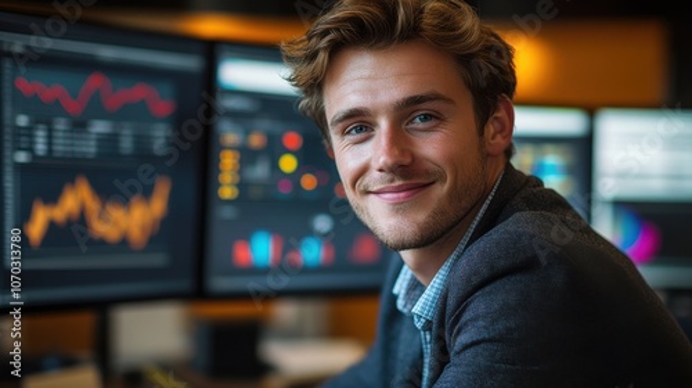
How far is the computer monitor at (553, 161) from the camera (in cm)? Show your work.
Opposite edges: (584, 110), (584, 219)
Real size ≈ 24.3 cm
Size in the image = 219 - 110 = 109 px
Focal length ≈ 790 px
Depth = focal length × real size / size in the image = 790 × 24.3 / 109 = 176.1 cm
